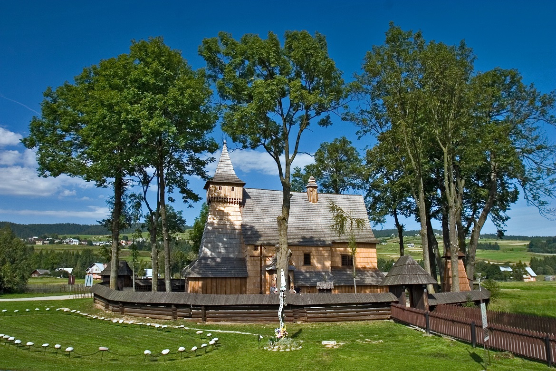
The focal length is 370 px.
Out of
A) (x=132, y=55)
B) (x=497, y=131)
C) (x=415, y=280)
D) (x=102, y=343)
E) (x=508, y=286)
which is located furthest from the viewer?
(x=508, y=286)

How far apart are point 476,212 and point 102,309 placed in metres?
32.0

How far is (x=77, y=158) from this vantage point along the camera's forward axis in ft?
87.5

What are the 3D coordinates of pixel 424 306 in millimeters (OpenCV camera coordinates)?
(7808, 6462, 19938)

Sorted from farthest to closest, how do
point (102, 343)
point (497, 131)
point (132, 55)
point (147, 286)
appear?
point (147, 286) → point (497, 131) → point (132, 55) → point (102, 343)

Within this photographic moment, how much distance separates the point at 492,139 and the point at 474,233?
8.18m

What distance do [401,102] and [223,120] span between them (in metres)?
13.3

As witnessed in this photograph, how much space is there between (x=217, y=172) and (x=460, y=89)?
19.8m

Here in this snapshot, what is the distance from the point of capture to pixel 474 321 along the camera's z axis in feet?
46.5

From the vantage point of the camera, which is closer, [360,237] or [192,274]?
[192,274]

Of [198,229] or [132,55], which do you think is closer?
[132,55]

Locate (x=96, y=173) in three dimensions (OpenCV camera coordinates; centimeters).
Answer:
(-1139, -76, 2339)

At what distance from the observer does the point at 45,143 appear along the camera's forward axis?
1049 inches

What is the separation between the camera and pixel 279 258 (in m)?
20.0

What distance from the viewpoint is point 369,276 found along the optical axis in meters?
32.0

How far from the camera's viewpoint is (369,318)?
67.1 feet

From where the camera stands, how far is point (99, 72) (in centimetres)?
2697

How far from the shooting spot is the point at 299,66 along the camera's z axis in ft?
71.0

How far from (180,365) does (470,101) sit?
24139 millimetres

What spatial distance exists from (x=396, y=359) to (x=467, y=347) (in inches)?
133

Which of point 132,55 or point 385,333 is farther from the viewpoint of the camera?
point 132,55

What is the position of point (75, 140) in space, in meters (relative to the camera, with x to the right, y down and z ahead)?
(-14.76, -3.31, 27.23)

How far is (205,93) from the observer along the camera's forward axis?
25.8 meters
